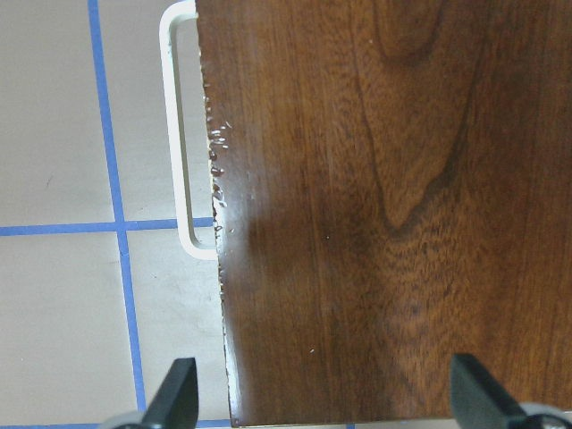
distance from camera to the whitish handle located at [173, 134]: 26.9 cm.
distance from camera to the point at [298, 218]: 22.2 cm.
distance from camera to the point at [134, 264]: 44.4 cm.
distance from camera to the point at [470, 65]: 20.7 cm.
